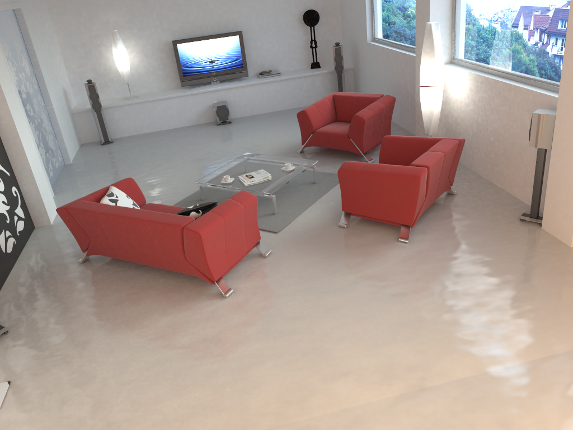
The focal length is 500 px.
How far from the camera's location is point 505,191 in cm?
566

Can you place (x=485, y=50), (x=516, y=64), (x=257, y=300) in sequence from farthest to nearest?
(x=485, y=50), (x=516, y=64), (x=257, y=300)

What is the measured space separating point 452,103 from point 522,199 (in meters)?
1.71

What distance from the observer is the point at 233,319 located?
13.5 feet

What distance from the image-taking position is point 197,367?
144 inches

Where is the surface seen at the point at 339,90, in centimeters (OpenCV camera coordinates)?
(106, -246, 982)

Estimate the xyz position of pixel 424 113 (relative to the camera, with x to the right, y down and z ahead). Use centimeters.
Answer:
(176, -129, 632)

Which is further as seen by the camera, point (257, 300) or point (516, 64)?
point (516, 64)

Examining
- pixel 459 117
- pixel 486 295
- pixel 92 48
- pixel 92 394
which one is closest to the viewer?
pixel 92 394

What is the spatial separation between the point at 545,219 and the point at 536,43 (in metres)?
1.73

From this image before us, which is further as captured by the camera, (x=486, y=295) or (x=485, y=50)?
(x=485, y=50)

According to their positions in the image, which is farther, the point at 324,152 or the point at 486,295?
the point at 324,152

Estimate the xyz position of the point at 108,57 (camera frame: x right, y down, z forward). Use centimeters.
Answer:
(-342, -302, 954)

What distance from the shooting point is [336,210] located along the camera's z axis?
18.7 feet

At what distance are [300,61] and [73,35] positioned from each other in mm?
4407

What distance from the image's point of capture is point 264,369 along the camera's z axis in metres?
3.55

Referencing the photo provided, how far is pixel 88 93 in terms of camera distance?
8.85 metres

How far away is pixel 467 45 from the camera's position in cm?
608

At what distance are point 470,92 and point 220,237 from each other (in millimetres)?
3650

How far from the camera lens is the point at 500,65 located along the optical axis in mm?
5518

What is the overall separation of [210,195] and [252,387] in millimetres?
3498

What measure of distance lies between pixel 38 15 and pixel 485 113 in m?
7.27

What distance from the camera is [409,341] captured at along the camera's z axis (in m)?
3.63
